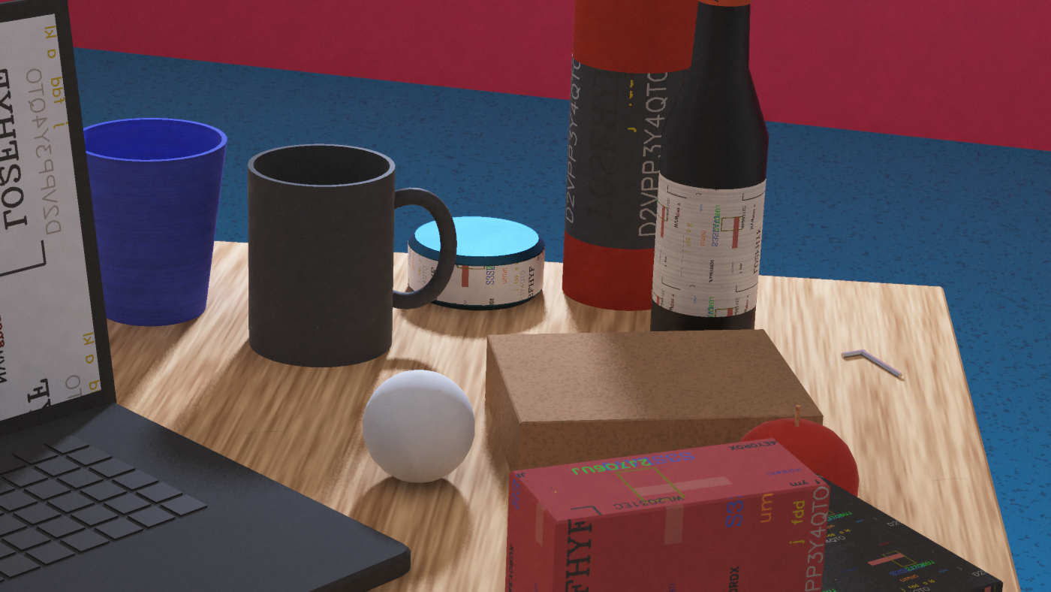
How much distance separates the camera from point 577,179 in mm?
1379

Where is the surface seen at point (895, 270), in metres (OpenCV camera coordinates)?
(0.608, -0.043, 3.722)

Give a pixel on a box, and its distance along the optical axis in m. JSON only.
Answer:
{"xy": [633, 392], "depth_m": 1.166}

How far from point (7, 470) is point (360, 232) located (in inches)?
10.06

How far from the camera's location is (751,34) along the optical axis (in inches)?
177.41

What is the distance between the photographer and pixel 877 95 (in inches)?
176.29

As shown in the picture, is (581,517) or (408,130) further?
(408,130)

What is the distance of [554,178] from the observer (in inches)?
162.72

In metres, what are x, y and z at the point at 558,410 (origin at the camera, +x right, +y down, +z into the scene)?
(0.016, 0.058, 1.140)

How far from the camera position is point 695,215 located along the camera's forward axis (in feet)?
4.11

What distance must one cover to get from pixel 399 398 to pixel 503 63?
3.58 meters

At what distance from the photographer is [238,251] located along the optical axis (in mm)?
1468

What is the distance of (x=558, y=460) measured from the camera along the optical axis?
3.724 ft

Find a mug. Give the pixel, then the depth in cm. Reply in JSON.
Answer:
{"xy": [330, 254], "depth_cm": 126.3}

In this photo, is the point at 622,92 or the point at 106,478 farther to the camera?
the point at 622,92

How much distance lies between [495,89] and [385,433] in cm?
360.4

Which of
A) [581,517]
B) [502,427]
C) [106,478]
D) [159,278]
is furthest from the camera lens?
[159,278]

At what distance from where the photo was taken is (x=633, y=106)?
1345 millimetres

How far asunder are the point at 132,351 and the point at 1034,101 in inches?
132.15
